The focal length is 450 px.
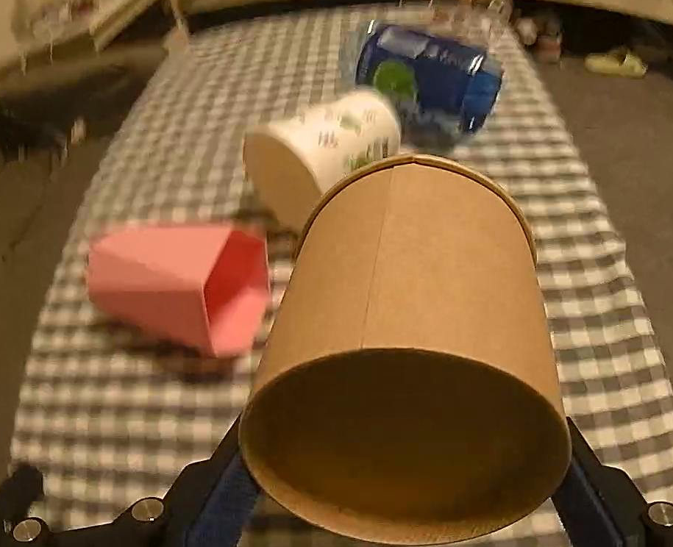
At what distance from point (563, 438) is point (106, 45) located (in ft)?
4.092

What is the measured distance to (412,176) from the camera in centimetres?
12.2

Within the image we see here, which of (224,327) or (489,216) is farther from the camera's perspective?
(224,327)

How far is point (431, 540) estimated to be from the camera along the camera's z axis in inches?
3.85

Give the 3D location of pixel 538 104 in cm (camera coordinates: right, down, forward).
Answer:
(16.3, -14.4, 33.3)

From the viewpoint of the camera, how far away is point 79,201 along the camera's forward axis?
2.222ft

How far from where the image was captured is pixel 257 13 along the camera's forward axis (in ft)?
4.949

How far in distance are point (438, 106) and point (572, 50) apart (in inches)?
57.35

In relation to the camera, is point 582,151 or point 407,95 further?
point 582,151

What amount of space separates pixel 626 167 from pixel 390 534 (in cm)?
118.7

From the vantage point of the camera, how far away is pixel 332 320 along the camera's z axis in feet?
0.282

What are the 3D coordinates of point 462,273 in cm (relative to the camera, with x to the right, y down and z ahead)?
(2.6, 0.0, 9.1)

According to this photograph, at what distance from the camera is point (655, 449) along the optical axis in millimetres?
170

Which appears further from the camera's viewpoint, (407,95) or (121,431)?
(407,95)

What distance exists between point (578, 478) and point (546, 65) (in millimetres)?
1541

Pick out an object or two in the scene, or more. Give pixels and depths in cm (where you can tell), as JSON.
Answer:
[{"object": "blue package", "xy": [437, 80], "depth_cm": 28.1}, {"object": "brown paper cup", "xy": [407, 352]}, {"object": "checked table", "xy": [128, 418], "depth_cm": 22.5}, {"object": "white printed cup", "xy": [326, 154], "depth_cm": 23.8}]

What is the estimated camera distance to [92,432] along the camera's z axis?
0.223 metres

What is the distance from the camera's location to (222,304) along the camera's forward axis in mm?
248
